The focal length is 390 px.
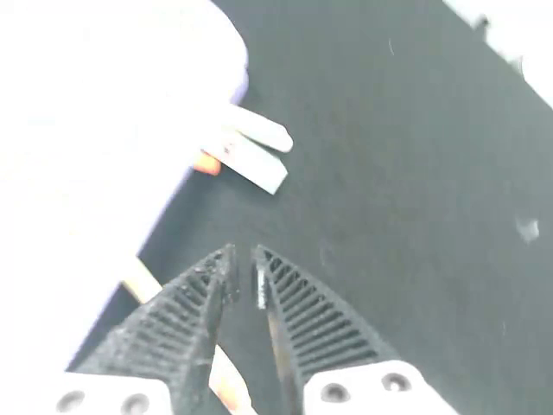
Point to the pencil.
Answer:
(143, 281)

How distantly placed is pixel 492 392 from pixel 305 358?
0.226 m

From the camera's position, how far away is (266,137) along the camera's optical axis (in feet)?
0.786

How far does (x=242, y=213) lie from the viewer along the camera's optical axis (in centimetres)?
22.4

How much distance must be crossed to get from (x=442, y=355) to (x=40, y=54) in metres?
0.289

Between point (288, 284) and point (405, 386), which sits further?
point (288, 284)

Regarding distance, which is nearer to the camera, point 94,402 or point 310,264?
point 94,402

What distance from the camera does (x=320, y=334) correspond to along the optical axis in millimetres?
90

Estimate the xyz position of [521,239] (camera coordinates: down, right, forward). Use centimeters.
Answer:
(2.9, 19.4, 30.6)

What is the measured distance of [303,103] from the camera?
27.3 cm

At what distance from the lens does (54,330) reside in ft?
0.555

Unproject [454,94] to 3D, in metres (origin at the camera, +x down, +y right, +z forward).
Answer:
(-0.092, 0.158, 0.339)

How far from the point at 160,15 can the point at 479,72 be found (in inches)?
11.39

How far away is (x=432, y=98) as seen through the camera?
32.6 centimetres

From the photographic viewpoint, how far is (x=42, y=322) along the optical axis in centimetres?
16.9

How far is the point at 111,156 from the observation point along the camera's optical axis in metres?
0.206

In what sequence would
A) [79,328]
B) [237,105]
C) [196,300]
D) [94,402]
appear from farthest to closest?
[237,105] → [79,328] → [196,300] → [94,402]

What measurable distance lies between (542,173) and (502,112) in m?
0.063
